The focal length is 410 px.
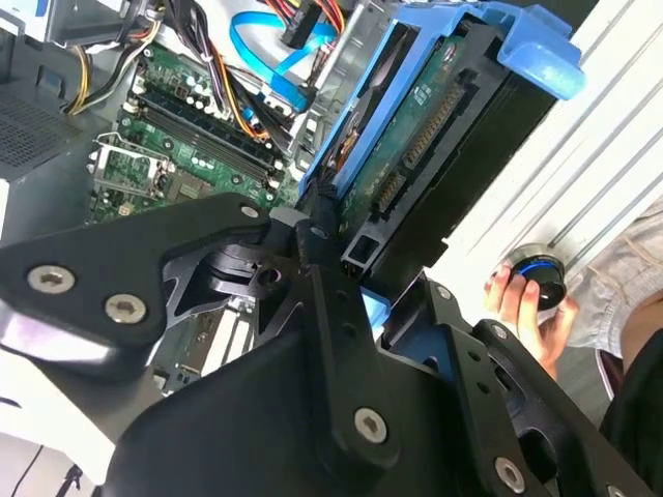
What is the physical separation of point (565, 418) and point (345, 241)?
0.072m

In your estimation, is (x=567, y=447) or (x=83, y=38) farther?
(x=83, y=38)

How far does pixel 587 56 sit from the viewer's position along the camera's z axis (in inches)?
14.81

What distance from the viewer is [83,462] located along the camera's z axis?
0.061m

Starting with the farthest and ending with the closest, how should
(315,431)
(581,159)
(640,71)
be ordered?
(581,159) → (640,71) → (315,431)

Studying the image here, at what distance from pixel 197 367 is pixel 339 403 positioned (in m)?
0.429

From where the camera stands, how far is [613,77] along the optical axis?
1.262 ft

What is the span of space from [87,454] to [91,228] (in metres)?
0.039

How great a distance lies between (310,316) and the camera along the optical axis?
0.274 ft

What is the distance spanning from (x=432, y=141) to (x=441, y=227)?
0.98 inches

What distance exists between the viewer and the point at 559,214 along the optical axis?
46.0 cm

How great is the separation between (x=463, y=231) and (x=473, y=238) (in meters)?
0.017

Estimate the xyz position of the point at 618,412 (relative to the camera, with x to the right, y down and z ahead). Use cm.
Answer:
(39.2, 22.5, 55.1)

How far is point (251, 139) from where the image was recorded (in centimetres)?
38.9

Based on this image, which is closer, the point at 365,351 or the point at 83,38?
the point at 365,351

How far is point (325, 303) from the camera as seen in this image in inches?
3.32

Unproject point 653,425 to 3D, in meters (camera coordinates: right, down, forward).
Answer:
(0.402, 0.222, 0.505)

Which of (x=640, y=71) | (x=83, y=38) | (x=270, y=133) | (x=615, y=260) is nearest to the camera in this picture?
(x=83, y=38)

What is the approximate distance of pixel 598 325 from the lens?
0.751 m

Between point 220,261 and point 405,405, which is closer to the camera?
point 405,405

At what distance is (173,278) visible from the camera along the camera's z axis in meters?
0.089

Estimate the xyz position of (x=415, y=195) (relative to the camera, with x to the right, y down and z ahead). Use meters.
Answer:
(0.024, -0.014, 0.114)

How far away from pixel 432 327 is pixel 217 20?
0.370 metres
